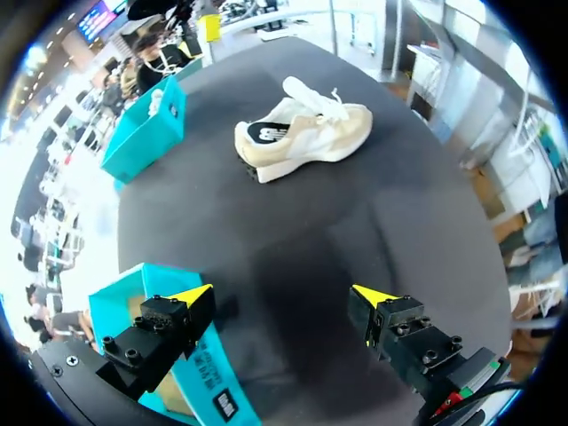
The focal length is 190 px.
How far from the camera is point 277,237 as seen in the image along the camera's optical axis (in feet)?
1.086

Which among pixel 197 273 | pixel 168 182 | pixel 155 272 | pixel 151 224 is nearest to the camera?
pixel 155 272

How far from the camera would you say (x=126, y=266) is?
39.0 centimetres

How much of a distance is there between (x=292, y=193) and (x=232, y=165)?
163 mm

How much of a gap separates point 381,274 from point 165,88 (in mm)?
807

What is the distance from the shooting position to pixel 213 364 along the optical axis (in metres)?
0.228

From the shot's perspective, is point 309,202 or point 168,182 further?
point 168,182

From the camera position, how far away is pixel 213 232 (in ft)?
1.186

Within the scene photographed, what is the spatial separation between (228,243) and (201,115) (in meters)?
0.463

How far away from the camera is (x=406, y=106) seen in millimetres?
374

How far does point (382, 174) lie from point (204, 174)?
1.302 feet

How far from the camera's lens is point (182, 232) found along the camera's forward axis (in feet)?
1.243

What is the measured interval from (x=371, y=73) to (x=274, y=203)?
2.093m

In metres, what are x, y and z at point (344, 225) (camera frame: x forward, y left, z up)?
(0.313, -0.107, -0.015)

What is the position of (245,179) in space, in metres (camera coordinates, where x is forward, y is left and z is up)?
(0.387, 0.079, 0.079)

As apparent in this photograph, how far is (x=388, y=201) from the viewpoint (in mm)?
309

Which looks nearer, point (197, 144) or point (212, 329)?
point (212, 329)

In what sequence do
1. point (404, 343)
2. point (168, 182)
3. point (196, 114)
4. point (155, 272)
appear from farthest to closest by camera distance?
1. point (196, 114)
2. point (168, 182)
3. point (155, 272)
4. point (404, 343)

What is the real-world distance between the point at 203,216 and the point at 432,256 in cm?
46.5

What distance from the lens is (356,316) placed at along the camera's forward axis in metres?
0.086

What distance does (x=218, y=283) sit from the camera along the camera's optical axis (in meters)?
0.324

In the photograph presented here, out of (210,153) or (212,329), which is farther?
(210,153)

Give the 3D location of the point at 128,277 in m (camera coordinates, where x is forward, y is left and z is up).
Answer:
(0.219, 0.253, -0.098)
